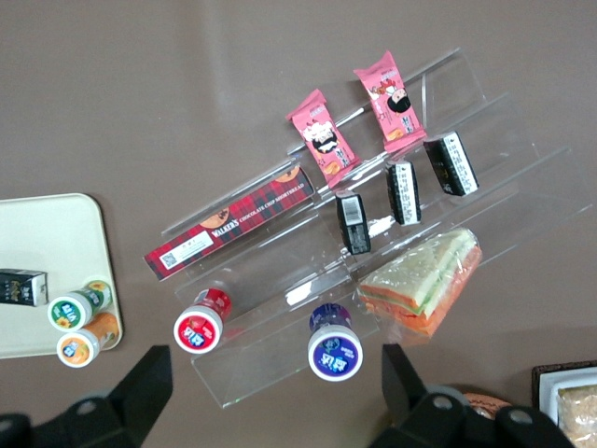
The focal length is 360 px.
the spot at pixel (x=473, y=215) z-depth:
56.6 cm
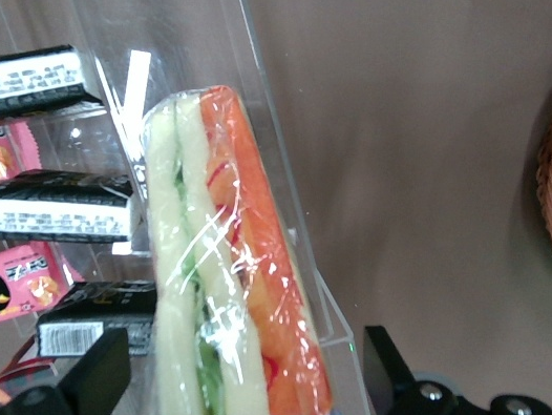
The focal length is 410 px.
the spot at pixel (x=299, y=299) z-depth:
13.8 cm
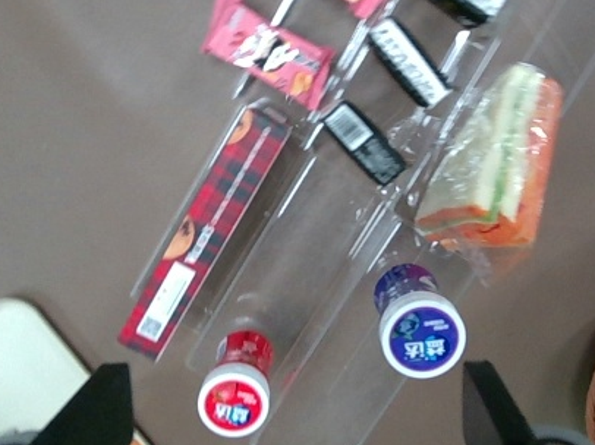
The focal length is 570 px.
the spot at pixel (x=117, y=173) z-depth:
58.8 cm
